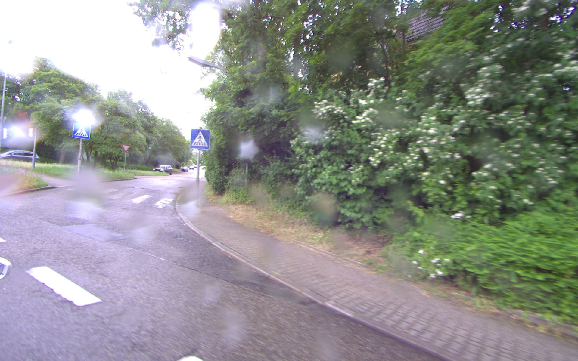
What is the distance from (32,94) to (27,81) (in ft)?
17.0

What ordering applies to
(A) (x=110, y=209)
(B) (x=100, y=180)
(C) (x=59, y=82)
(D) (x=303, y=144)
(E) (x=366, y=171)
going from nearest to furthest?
(E) (x=366, y=171)
(D) (x=303, y=144)
(A) (x=110, y=209)
(B) (x=100, y=180)
(C) (x=59, y=82)

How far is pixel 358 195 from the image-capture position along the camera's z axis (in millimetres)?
6743

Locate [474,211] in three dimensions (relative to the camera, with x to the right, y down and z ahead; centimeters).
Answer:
(331, 40, 534)

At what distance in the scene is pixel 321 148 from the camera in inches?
302

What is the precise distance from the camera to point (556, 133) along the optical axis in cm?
455

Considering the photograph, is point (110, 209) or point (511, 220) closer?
point (511, 220)

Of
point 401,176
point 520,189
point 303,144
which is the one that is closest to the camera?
point 520,189

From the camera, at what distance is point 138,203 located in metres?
11.9

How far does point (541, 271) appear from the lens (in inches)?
169

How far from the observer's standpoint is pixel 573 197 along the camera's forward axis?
4.44 meters

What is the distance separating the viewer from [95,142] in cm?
2002

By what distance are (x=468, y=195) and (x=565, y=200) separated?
130 centimetres

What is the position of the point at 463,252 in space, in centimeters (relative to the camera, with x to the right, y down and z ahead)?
(268, 95, 460)

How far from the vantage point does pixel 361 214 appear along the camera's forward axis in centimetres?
671

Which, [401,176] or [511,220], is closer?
[511,220]

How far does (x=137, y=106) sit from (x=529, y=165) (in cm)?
5698

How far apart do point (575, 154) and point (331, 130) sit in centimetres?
415

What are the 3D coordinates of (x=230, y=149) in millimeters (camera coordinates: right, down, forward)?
(-2800, -1755, 13813)

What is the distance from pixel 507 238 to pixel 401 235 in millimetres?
1961

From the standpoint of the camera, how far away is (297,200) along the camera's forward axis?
9.73m

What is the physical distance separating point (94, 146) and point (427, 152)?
2182 centimetres

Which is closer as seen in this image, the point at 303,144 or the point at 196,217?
the point at 303,144
